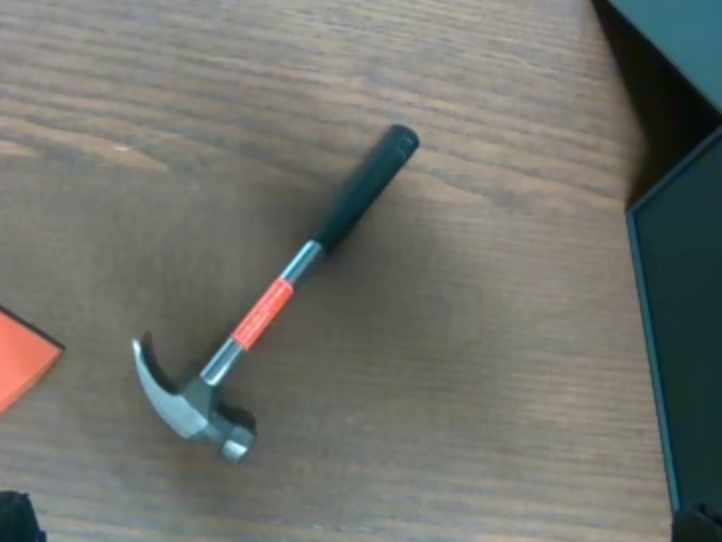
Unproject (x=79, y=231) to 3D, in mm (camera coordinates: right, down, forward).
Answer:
(-129, -18, 296)

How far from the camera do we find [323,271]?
0.31 metres

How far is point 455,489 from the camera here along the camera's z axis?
0.28 metres

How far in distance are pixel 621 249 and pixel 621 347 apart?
2.12 inches

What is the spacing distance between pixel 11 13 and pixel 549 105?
0.29 metres

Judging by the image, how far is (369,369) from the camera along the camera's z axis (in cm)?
29.2

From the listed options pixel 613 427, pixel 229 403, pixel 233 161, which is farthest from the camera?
pixel 233 161

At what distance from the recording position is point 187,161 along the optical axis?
1.044 feet

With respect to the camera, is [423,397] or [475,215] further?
[475,215]

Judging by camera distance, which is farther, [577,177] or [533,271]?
[577,177]

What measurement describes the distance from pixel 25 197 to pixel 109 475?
0.439ft

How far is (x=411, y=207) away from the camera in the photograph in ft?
1.07

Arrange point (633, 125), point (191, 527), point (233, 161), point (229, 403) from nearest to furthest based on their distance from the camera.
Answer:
1. point (191, 527)
2. point (229, 403)
3. point (233, 161)
4. point (633, 125)

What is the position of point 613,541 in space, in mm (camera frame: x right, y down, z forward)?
(110, 119, 278)

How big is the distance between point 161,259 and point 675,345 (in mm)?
240

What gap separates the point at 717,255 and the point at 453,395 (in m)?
0.13

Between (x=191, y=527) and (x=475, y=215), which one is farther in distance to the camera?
(x=475, y=215)

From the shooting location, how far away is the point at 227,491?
0.26m

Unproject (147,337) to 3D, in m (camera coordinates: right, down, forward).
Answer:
(-0.093, 0.029, 0.282)

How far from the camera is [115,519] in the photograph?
252 millimetres

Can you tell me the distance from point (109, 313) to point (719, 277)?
262 millimetres

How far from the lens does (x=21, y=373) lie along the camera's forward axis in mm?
261

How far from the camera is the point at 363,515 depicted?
0.876ft
